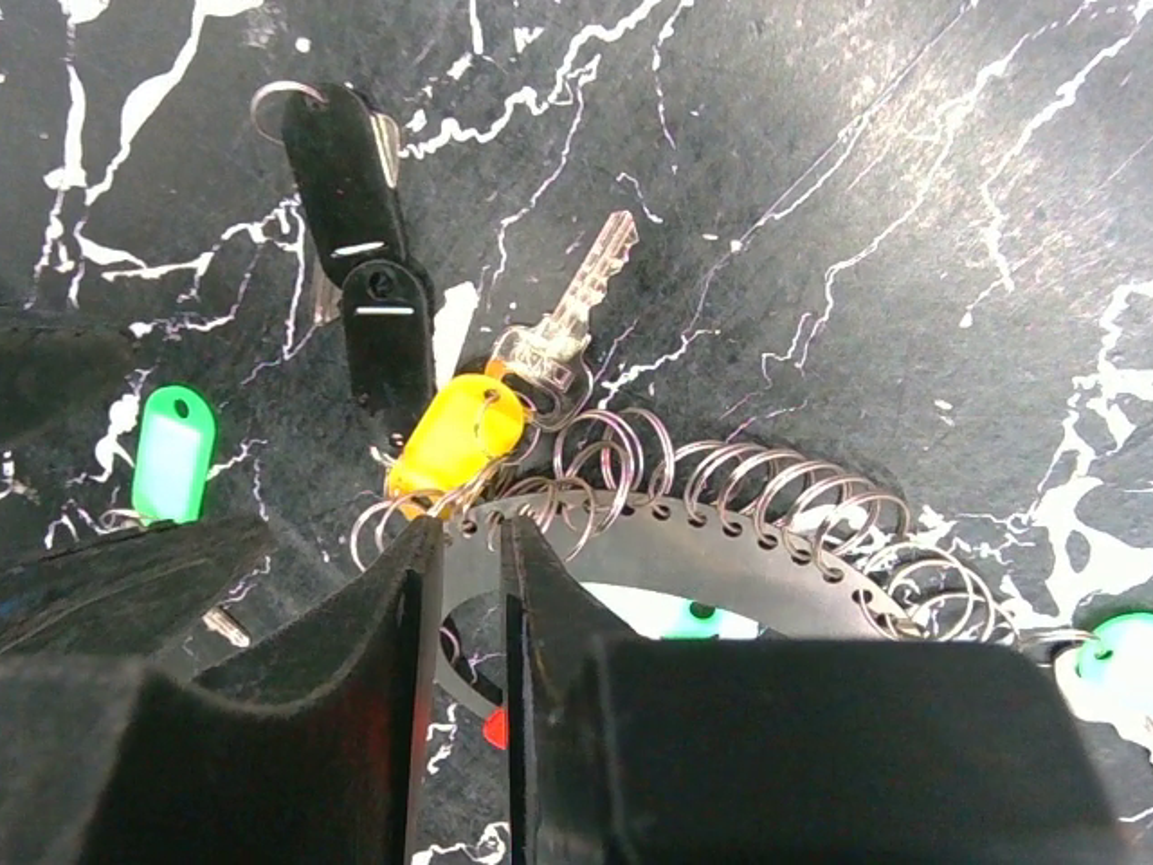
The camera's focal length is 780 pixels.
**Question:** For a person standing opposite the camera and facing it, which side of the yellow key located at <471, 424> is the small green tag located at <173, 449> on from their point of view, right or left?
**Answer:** right

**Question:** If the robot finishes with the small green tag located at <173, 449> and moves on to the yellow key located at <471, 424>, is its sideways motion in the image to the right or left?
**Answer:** right

